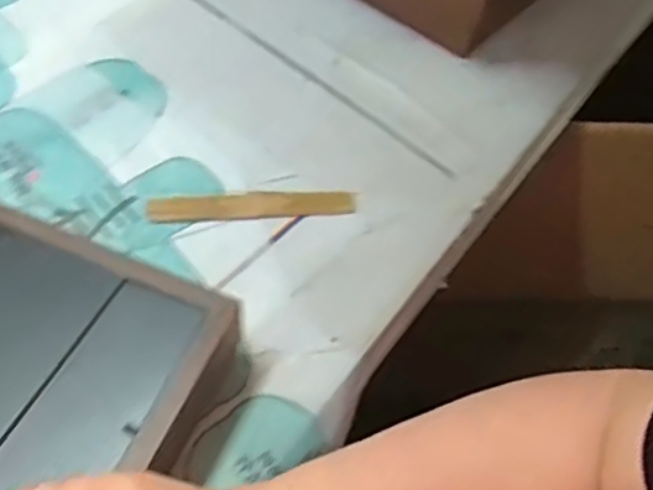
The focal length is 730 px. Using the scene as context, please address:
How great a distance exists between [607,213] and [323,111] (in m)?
0.325

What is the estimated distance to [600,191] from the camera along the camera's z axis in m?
0.718

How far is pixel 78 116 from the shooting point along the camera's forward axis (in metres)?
0.544

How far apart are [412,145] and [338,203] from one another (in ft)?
0.279

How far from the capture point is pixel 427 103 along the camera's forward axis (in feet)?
1.879

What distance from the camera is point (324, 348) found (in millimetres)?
457

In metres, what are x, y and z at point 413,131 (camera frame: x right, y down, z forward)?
(0.067, -0.088, 0.569)

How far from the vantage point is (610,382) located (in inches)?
15.70

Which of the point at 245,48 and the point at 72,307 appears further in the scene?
the point at 245,48

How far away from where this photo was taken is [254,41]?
62.0cm

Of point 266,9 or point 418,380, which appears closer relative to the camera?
point 266,9

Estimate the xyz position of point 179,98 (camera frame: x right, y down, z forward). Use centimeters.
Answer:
(-11.6, -11.6, 56.4)

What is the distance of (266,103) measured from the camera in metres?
0.579

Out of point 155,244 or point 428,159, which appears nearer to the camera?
point 155,244

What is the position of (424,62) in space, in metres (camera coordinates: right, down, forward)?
(0.079, -0.149, 0.597)

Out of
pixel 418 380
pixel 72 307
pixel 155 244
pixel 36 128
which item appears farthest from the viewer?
pixel 418 380

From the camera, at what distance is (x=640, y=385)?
1.294 feet

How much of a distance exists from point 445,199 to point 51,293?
292 millimetres

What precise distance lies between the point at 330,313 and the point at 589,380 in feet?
0.506

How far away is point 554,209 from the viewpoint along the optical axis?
0.739 meters

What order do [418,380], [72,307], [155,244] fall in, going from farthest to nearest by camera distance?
[418,380] → [155,244] → [72,307]

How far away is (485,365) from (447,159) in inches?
21.78

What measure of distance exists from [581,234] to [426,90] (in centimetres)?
27.4
